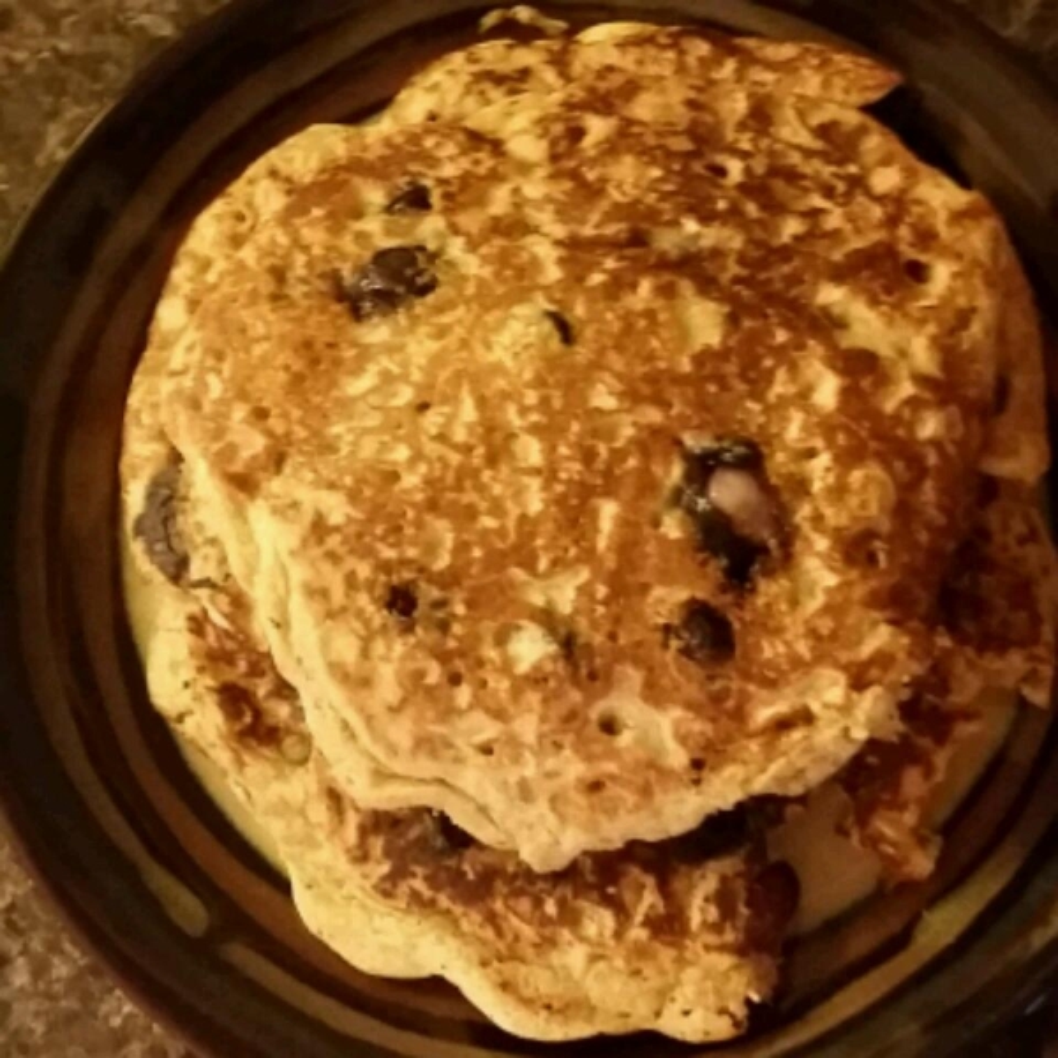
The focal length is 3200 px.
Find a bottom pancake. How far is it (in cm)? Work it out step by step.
Position in the image: (471, 891)
Edge pixels: (149, 685), (746, 1007)
Size in the image = sqrt((746 - 149)^2 + (1007 - 685)^2) = 678 px
True size ≈ 11.1 cm
Distance from the camera = focal length * true size / size in the image = 3200 * 11.1 / 678 = 52.4 cm
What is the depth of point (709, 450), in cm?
50.7
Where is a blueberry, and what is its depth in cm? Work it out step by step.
Position in the image: (163, 524)
Edge pixels: (166, 579), (173, 454)
Size in the image = sqrt((173 - 166)^2 + (579 - 454)^2) = 125 px
True size ≈ 2.1 cm
Distance from the camera = focal length * true size / size in the image = 3200 * 2.1 / 125 = 53.8 cm
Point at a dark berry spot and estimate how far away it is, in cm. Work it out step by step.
Position in the image: (716, 519)
Edge pixels: (713, 445), (736, 584)
Size in the image = sqrt((736 - 713)^2 + (584 - 445)^2) = 141 px
True size ≈ 2.2 cm
Distance from the camera = focal length * true size / size in the image = 3200 * 2.2 / 141 = 49.9 cm
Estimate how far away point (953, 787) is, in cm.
53.5
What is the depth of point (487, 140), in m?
0.541
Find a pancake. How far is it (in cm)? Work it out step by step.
Position in the image: (579, 466)
Edge pixels: (254, 600), (1002, 240)
Size in the image = sqrt((1002 - 254)^2 + (600 - 240)^2) = 830 px
True size ≈ 13.3 cm
Distance from the camera = focal length * true size / size in the image = 3200 * 13.3 / 830 = 51.3 cm
